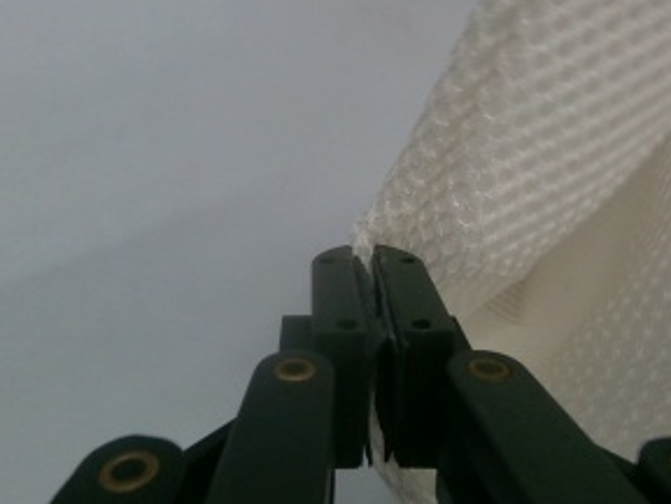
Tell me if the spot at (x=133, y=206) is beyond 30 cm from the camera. No.
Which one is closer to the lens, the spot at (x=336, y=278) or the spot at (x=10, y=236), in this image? the spot at (x=336, y=278)
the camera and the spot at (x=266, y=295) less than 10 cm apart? No.
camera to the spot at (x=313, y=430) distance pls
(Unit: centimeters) Approximately 6.0 cm.
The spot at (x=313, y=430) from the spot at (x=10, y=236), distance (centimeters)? Roughly 14.5 cm.
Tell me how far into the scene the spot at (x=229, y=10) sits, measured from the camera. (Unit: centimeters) The depth is 22.3 cm.
